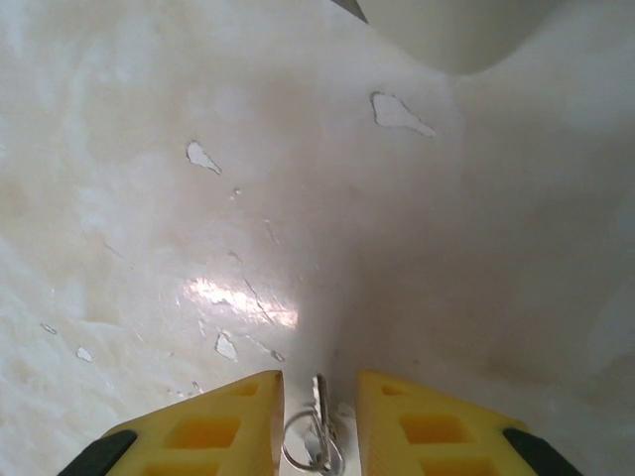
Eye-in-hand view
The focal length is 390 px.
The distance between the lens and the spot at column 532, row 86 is 7.9 cm.
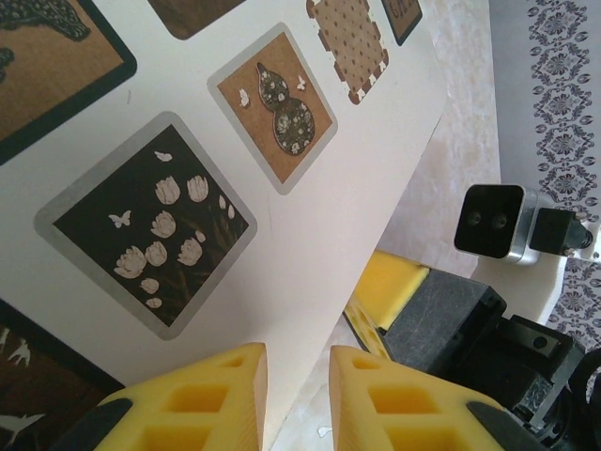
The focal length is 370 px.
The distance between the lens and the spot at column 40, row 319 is 6.6 cm.
